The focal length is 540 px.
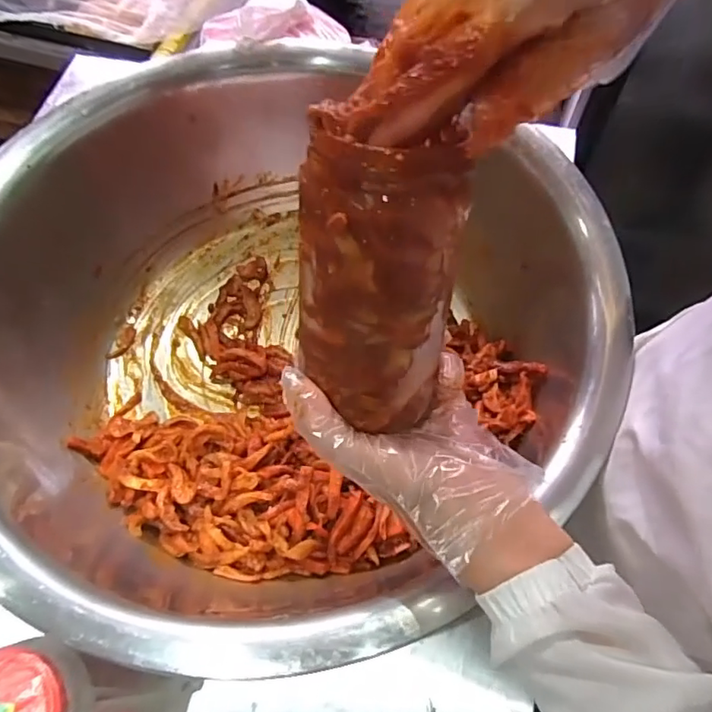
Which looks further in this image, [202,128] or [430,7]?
[202,128]

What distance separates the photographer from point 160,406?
0.620 metres

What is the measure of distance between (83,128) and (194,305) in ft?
0.729

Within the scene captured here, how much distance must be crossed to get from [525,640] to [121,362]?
0.553 metres

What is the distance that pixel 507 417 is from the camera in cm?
50.5

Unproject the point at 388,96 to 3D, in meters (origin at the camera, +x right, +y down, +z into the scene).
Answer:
(0.013, -0.102, 0.217)

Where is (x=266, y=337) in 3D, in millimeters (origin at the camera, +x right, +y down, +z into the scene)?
(-110, -21, 667)

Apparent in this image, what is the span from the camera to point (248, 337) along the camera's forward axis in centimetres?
66.4

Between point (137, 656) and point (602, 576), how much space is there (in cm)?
29.3

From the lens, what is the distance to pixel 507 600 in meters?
0.283

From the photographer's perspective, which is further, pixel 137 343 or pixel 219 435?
pixel 137 343

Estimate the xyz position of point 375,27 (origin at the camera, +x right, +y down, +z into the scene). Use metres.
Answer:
(0.043, -0.689, 1.156)

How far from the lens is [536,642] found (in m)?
0.262

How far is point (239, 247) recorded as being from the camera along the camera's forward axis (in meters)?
0.721

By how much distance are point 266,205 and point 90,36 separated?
20.43 inches

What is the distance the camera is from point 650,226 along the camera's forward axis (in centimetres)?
109.2

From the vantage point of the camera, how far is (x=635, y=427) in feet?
1.213

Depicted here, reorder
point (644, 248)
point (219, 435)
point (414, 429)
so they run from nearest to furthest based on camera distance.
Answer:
point (414, 429), point (219, 435), point (644, 248)

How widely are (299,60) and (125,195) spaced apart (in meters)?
0.256

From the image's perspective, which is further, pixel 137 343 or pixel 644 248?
pixel 644 248

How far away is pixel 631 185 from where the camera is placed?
3.309 feet

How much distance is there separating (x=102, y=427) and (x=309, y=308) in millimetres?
415

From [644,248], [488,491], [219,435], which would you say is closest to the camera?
[488,491]
